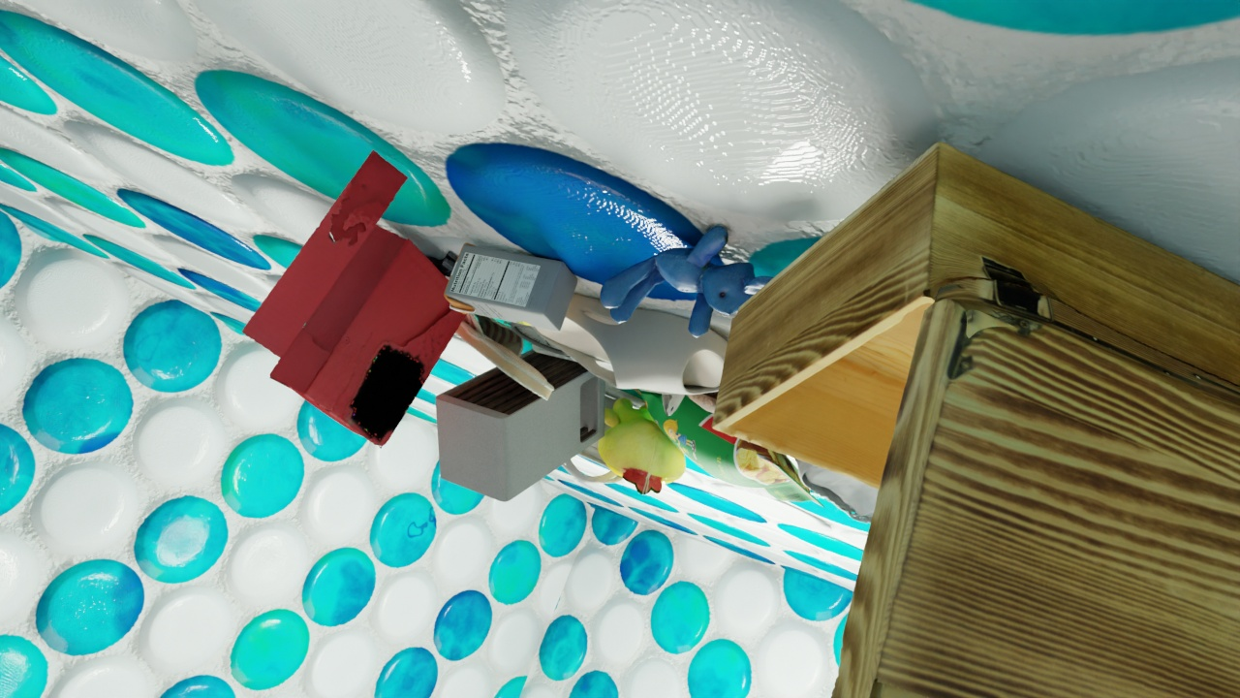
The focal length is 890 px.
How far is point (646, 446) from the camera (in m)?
1.277
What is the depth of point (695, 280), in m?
0.698
